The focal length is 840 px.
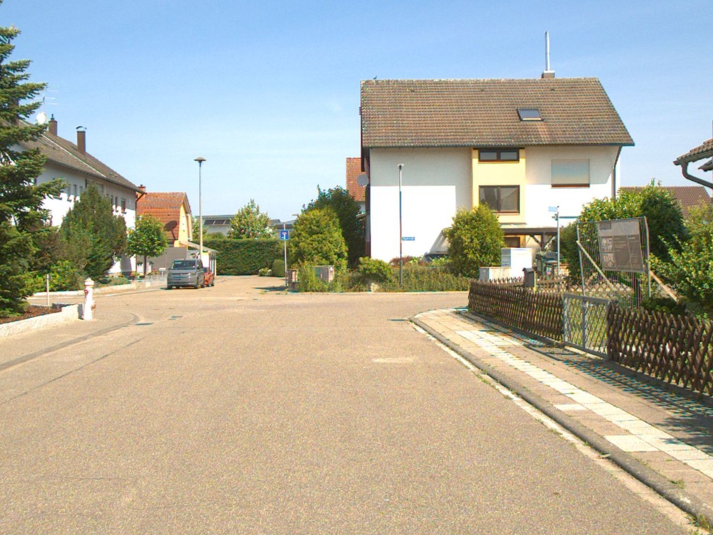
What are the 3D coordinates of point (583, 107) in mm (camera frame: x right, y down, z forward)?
(12213, -8224, 45174)

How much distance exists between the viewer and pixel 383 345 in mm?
14088

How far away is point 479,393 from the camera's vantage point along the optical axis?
9.49m

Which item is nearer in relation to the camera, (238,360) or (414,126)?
(238,360)

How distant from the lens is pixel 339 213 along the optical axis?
4937cm

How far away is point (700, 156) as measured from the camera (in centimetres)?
1747

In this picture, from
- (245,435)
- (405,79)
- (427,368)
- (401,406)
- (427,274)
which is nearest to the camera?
(245,435)

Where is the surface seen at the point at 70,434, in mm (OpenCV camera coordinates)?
(-2385, 1331, 7007)

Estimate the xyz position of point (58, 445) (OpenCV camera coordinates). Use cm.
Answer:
(-235, 134, 663)

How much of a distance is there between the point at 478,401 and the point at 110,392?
4020 mm

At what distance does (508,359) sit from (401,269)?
78.0ft

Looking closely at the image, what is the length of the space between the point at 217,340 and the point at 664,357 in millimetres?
8046

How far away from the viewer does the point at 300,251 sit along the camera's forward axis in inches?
1706

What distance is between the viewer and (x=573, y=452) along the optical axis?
6.67 meters

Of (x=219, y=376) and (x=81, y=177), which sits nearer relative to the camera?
(x=219, y=376)

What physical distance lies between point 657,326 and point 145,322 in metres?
13.3

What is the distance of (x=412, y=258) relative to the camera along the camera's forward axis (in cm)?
3909

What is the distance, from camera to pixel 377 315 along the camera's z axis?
21.3m

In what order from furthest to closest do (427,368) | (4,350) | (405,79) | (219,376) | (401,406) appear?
1. (405,79)
2. (4,350)
3. (427,368)
4. (219,376)
5. (401,406)

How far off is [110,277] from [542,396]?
42656mm

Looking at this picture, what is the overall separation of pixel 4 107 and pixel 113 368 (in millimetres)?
9865

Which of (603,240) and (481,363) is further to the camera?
(603,240)

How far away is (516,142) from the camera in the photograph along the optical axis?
42.1m
